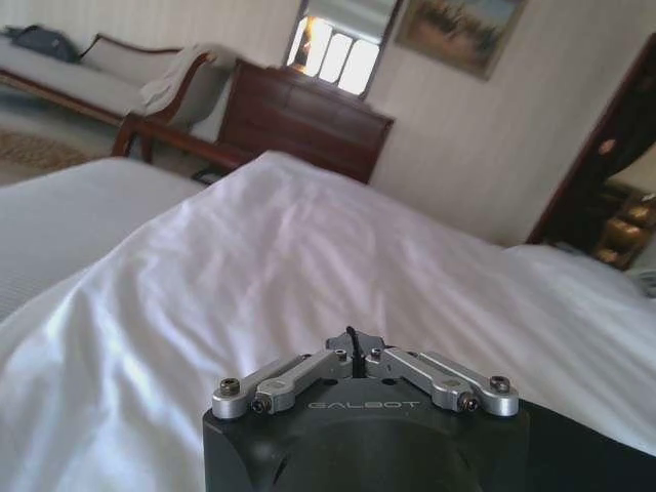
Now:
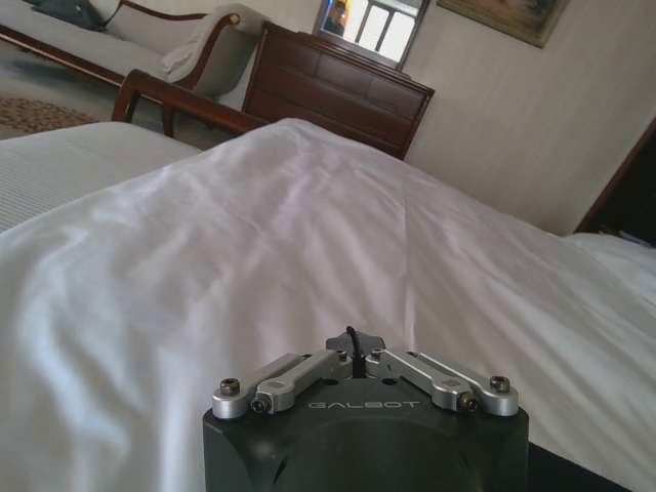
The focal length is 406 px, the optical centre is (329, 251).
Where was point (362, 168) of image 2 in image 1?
[336, 197]
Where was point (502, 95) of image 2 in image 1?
[455, 122]
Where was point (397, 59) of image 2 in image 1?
[359, 92]
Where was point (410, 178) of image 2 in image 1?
[376, 204]
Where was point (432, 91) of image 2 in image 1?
[392, 120]
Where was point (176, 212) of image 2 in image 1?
[208, 240]
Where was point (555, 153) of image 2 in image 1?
[503, 173]
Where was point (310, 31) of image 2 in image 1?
[278, 64]
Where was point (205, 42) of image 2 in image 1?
[183, 77]
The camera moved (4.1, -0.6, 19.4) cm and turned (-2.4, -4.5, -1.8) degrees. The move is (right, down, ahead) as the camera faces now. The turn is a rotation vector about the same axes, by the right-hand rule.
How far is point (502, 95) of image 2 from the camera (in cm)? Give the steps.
In image 1: (455, 122)
Lens distortion: small
With the camera's turn undone = (455, 122) rotated by (2.4, 4.5, 1.8) degrees = (498, 104)
Parallax in y = 104 - 95 = 9 px, too small to triangulate
Estimated depth ≈ 293.7 cm
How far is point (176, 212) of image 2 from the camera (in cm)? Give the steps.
In image 1: (208, 240)
Lens distortion: small
With the camera's turn undone = (208, 240) rotated by (2.4, 4.5, 1.8) degrees = (242, 220)
Parallax in x = 242 - 176 = 66 px
Pixels from centre = 242 - 329 = -87 px
Depth = (focal length × move right - pixels from centre × move ahead) / parallax = (406 × 4.1 - (-87) × 19.4) / 66 = (1664.6 - (-1687.8)) / 66 = 3352.4 / 66 = 50.8 cm
